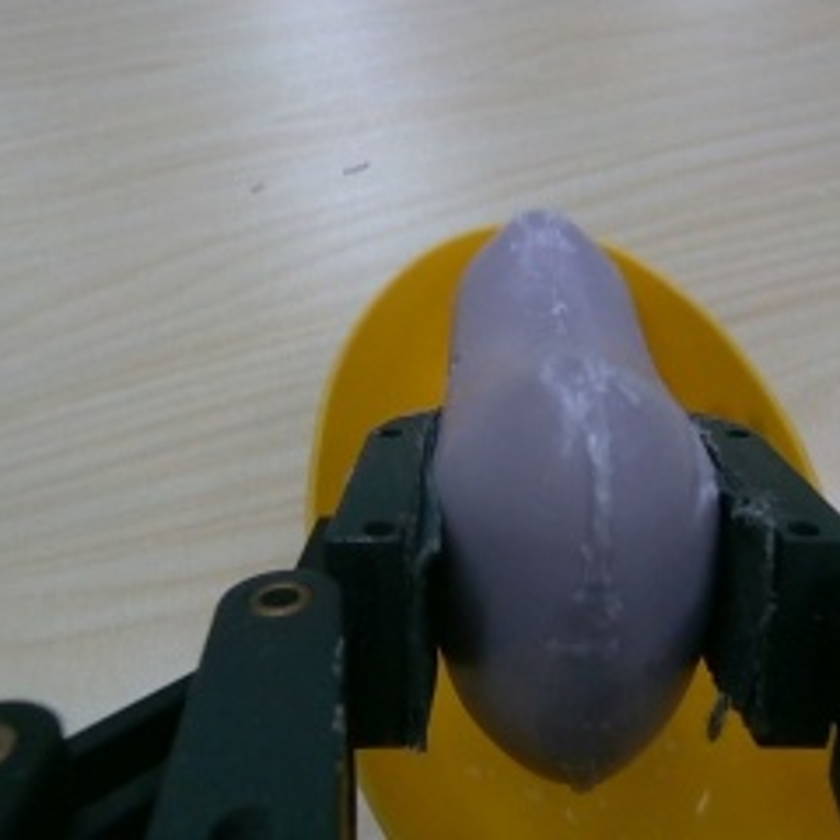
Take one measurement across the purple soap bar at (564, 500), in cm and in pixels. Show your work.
Physical size ≈ 3.0 cm
Edges: (439, 500), (715, 500)
Size in pixels = 715 - 439 = 276 px
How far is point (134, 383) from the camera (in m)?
0.20
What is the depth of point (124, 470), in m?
0.19
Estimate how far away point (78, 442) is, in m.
0.19
